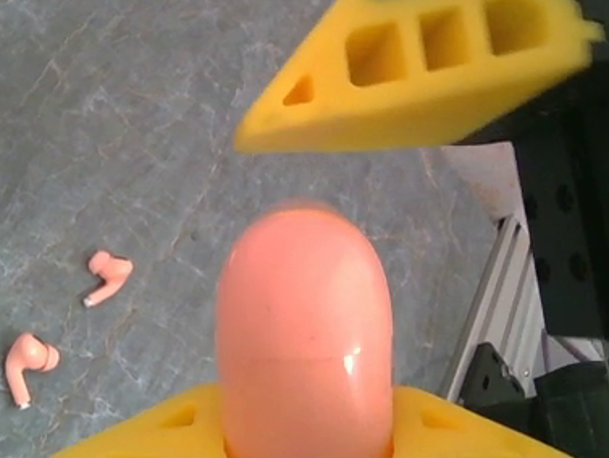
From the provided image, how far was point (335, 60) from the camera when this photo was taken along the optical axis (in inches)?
4.41

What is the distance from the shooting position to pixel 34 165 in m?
0.339

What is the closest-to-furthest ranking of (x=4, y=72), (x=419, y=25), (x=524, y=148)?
(x=419, y=25), (x=524, y=148), (x=4, y=72)

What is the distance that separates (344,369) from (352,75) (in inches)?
2.89

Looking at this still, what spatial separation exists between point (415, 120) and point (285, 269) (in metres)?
0.065

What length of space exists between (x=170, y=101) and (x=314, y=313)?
0.383m

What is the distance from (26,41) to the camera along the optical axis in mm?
362

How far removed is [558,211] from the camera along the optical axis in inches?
6.01

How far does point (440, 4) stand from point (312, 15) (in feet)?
1.701

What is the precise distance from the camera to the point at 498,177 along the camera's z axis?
29.00 inches

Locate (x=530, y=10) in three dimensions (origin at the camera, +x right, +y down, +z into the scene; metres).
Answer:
(0.040, -0.038, 0.110)

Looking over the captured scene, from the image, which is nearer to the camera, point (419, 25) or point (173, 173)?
point (419, 25)

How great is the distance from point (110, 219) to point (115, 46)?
0.124 meters

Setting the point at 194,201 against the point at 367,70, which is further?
the point at 194,201

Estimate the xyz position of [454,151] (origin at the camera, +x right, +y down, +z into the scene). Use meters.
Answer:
(0.176, -0.091, 0.741)

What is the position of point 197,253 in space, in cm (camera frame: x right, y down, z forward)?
(-6.6, 1.5, 39.7)

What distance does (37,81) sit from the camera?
359 millimetres

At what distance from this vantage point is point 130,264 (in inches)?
13.53

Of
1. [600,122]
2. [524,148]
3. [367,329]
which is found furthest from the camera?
[524,148]

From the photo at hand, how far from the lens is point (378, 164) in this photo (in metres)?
0.587

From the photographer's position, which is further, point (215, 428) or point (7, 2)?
point (7, 2)

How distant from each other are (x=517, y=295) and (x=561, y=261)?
1.840 feet

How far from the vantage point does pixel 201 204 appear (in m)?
0.414
